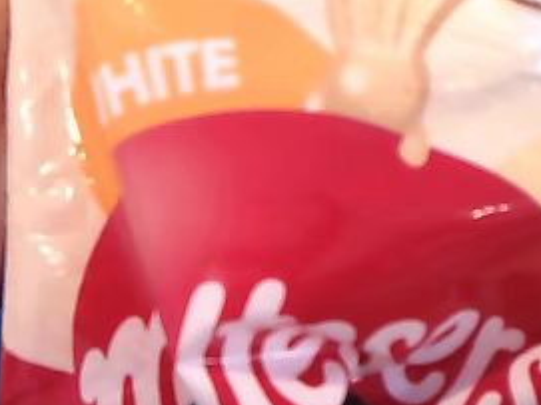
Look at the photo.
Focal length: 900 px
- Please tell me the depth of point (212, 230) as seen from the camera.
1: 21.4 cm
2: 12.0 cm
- 2: 12.0 cm
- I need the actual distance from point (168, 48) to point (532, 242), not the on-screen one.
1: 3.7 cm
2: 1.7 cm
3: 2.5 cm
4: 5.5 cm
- 4: 5.5 cm
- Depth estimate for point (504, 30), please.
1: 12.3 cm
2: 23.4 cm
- 1: 12.3 cm
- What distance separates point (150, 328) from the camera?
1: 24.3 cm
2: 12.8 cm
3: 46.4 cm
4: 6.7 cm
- 2: 12.8 cm
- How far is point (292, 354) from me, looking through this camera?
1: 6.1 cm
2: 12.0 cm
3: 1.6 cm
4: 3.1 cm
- 2: 12.0 cm
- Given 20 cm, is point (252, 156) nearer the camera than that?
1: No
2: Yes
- 2: Yes
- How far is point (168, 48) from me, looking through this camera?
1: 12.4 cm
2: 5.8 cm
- 1: 12.4 cm
